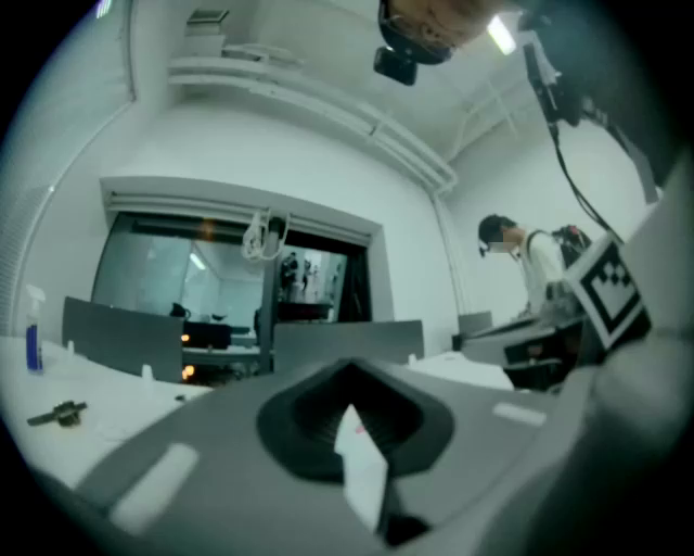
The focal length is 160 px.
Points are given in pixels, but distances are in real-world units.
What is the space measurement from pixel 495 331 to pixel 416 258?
51.80 inches

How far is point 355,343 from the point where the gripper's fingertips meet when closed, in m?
0.61

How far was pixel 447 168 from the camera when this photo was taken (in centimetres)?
166.6

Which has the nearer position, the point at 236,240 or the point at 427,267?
the point at 236,240

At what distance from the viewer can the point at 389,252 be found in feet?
3.95

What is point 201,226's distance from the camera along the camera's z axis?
97.1cm

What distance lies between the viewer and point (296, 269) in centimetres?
128.0

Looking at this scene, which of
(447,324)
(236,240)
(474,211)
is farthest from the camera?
(474,211)

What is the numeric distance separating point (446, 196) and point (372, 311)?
2139mm

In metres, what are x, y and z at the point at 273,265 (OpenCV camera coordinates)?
(-0.469, -0.088, 0.968)

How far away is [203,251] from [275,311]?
0.74 m

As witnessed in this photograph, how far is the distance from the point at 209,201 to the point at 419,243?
5.556 ft

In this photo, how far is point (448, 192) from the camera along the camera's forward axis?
202.1 centimetres

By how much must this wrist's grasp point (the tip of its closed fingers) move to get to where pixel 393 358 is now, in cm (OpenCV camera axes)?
(21.1, 33.7, 63.1)

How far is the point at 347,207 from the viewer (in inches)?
43.69

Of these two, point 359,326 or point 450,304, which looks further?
point 450,304

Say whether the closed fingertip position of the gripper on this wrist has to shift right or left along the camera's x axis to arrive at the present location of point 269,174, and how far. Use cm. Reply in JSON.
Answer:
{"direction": "left", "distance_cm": 50.5}

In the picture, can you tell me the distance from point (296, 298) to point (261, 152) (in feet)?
3.66

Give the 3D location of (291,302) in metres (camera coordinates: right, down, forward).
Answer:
(-0.457, 0.183, 1.251)

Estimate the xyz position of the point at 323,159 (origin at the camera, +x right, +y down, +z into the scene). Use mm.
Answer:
(-204, -993, 1158)

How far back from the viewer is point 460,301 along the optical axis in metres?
1.57

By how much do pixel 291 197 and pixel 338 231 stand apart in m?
0.45

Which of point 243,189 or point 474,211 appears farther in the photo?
point 474,211

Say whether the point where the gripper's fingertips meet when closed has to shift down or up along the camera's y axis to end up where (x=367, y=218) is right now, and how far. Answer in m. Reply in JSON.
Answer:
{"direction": "up", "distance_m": 0.511}

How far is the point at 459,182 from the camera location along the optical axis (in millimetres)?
1946

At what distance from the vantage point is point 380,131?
1.26 m

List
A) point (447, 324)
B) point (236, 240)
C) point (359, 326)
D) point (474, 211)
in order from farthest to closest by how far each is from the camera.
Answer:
1. point (474, 211)
2. point (447, 324)
3. point (236, 240)
4. point (359, 326)
